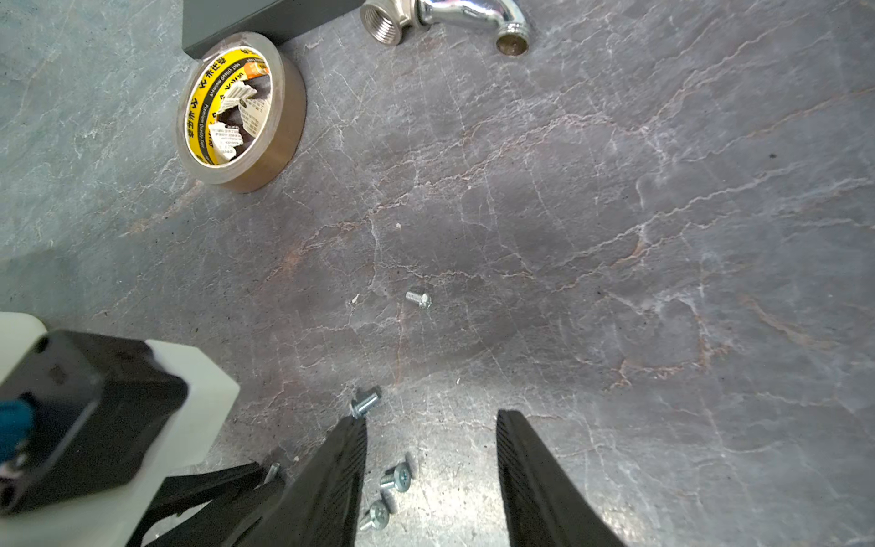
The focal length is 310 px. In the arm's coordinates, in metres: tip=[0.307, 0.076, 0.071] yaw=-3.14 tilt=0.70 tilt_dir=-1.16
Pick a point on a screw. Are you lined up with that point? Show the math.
Screw: at (396, 481)
Where the gripper would land, going straight down: (472, 393)
Gap right in the picture: about -0.040 m
Gap up in the picture: about -0.043 m
Picture right, in the arm's axes = (cos(yaw), sin(yaw)) = (cos(-3.14), sin(-3.14)) = (-1.000, -0.002)
Picture up, in the arm's axes = (-sin(yaw), cos(yaw)) = (0.002, -1.000)
Move = gap right * picture right + gap up * picture up = -0.040 * (-1.000, -0.002) + (-0.043) * (0.002, -1.000) = (0.040, 0.043) m
New position = tip + move = (0.307, 0.076) + (0.040, 0.043) = (0.347, 0.119) m
Length of the move = sqrt(0.040^2 + 0.043^2) = 0.059 m
Lined up (within 0.02 m)? 0.059 >= 0.02, so no
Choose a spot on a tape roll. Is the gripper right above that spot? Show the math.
Tape roll: at (244, 52)
Where the gripper would land, going straight down: (472, 393)
Gap right in the picture: about -0.154 m
Gap up in the picture: about 0.205 m
Picture right, in the arm's axes = (cos(yaw), sin(yaw)) = (cos(-3.14), sin(-3.14)) = (-1.000, -0.002)
Picture up, in the arm's axes = (-sin(yaw), cos(yaw)) = (0.002, -1.000)
Move = gap right * picture right + gap up * picture up = -0.154 * (-1.000, -0.002) + 0.205 * (0.002, -1.000) = (0.154, -0.205) m
New position = tip + move = (0.307, 0.076) + (0.154, -0.205) = (0.461, -0.129) m
Length of the move = sqrt(0.154^2 + (-0.205)^2) = 0.256 m
Lined up (within 0.02 m)? 0.256 >= 0.02, so no
